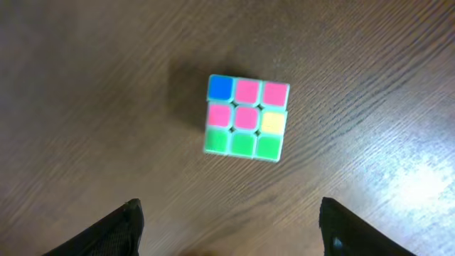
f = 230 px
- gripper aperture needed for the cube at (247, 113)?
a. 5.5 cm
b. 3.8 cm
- a.
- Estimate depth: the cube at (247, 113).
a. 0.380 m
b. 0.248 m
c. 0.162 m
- c.
